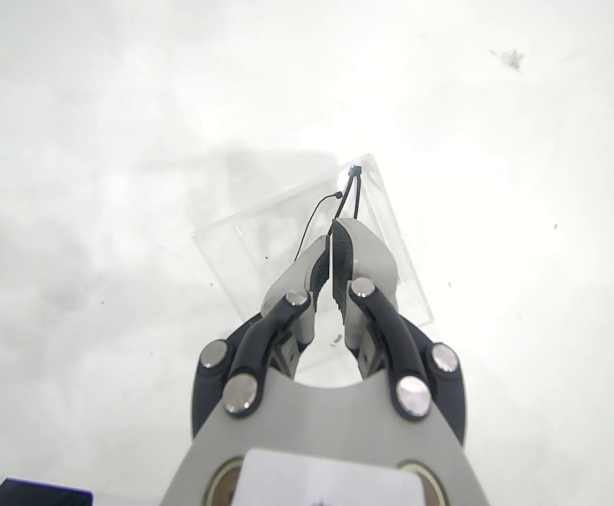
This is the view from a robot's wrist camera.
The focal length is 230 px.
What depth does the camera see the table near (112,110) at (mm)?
137

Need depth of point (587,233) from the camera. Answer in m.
0.135

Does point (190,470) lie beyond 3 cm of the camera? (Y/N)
Y

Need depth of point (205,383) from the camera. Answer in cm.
7.3

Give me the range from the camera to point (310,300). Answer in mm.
82

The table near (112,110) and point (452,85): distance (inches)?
7.8

